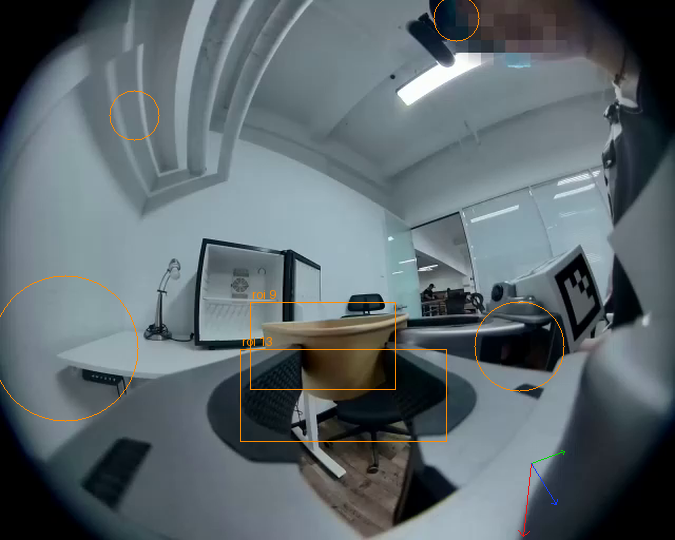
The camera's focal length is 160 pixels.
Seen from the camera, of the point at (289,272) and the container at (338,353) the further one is the point at (289,272).
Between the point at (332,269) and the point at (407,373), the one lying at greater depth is the point at (332,269).
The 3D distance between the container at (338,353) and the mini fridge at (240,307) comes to nine hundred thirty-two millimetres.
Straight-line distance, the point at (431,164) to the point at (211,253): three thousand three hundred twenty-six millimetres.
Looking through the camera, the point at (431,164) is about two thousand three hundred twelve millimetres away.
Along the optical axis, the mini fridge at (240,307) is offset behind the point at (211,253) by one hundred fifty-seven millimetres.
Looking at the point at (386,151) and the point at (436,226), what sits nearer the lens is the point at (386,151).
